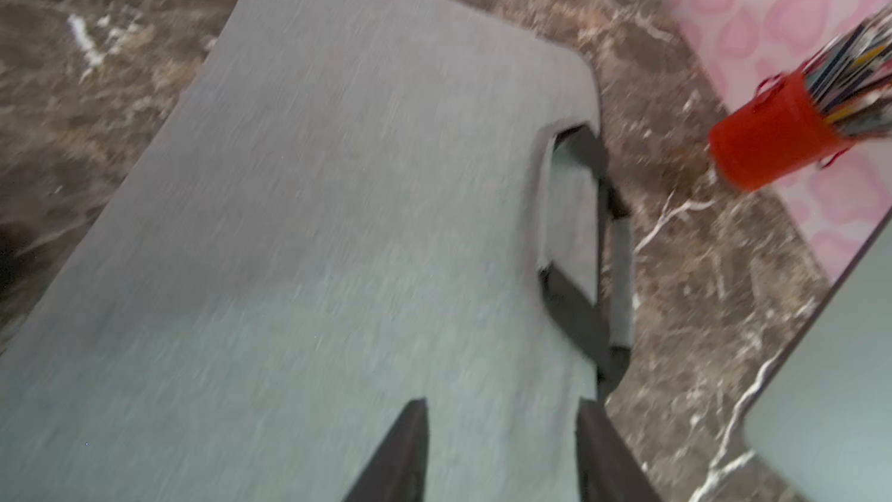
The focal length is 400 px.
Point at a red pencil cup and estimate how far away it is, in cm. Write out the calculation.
Position in the image: (774, 135)
Opposite edges: (749, 102), (795, 170)
Size in the image = √((795 − 749)² + (170 − 102)²) = 82 px
True size ≈ 8.4 cm
Distance from the camera = focal length × true size / size in the image = 400 × 8.4 / 82 = 41.0 cm
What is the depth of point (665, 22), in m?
0.562
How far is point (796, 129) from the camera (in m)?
0.406
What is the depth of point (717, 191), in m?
0.465
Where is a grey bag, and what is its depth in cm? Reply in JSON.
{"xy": [338, 254], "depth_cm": 24.8}
